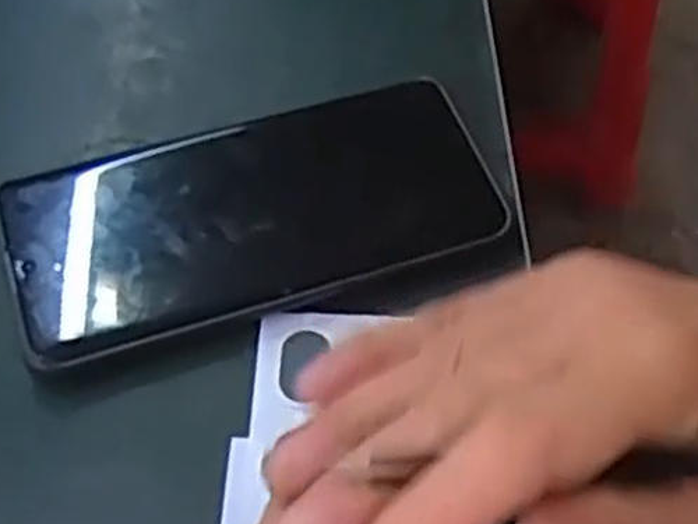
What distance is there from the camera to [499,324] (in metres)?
0.251

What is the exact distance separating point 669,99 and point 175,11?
100.6 cm

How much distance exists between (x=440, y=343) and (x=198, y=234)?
11.5 cm

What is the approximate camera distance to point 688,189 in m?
1.216

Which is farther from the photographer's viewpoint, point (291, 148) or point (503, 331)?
point (291, 148)

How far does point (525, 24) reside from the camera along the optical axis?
129.6 centimetres

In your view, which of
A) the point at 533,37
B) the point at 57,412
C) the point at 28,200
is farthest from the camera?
the point at 533,37

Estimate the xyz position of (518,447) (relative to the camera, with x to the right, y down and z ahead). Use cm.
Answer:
(3.5, 3.8, 21.1)

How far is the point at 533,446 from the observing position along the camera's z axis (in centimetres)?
21.1

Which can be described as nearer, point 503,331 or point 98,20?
point 503,331

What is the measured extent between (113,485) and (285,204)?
10.7 centimetres

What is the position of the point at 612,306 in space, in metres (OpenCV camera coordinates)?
(0.062, 0.011, 0.241)

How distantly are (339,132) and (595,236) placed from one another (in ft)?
3.008

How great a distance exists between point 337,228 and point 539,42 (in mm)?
1018

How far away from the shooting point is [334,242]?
34.3cm

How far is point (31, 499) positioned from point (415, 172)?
163 millimetres

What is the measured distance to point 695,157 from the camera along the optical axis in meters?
1.247

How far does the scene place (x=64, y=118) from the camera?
1.251ft

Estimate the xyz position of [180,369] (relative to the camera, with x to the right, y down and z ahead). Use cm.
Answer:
(-5.2, 3.3, 32.2)

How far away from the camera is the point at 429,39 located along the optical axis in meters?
0.397

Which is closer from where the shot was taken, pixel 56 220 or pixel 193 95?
pixel 56 220

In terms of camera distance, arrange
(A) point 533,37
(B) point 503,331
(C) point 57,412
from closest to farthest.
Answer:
(B) point 503,331
(C) point 57,412
(A) point 533,37

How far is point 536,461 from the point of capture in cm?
21.0
